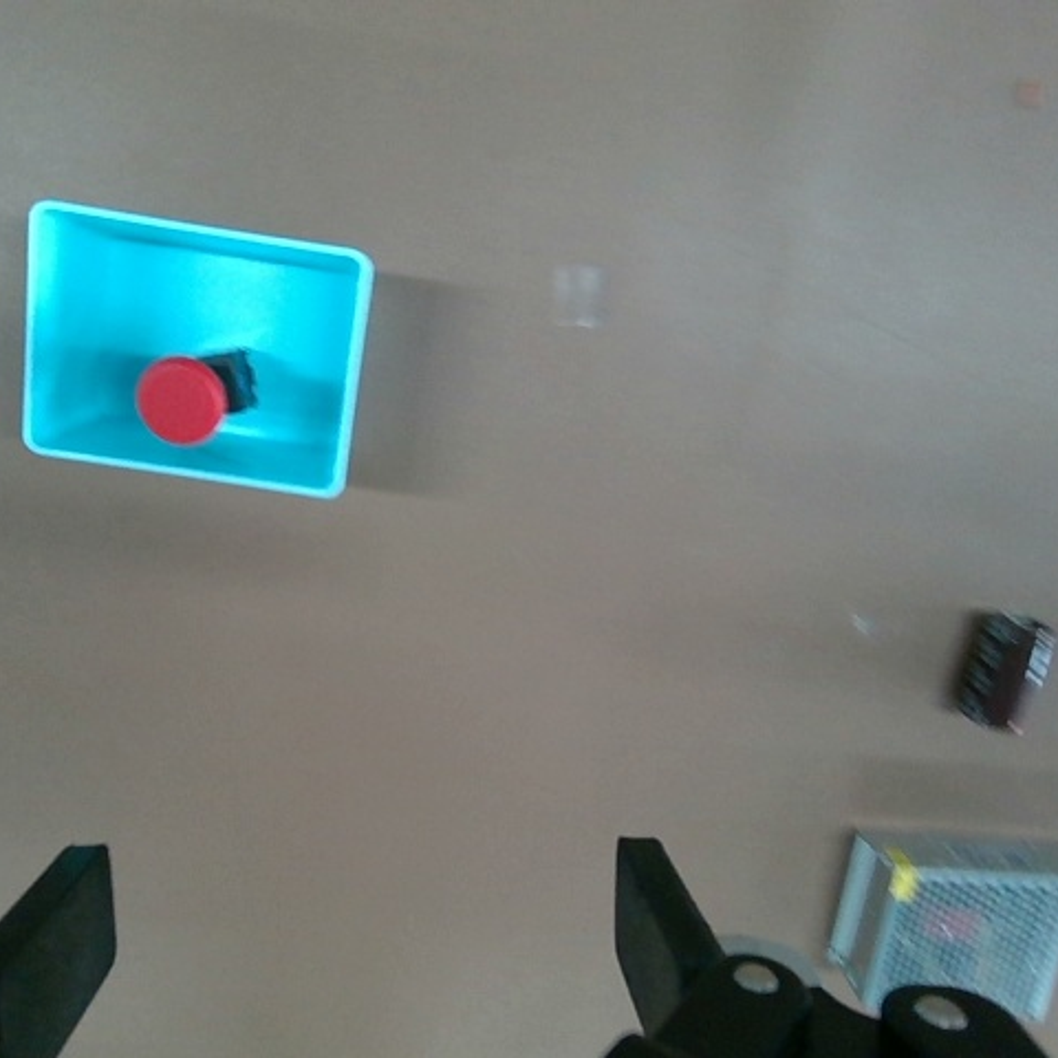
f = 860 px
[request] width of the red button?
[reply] 3.9 centimeters
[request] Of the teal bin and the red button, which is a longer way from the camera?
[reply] The teal bin
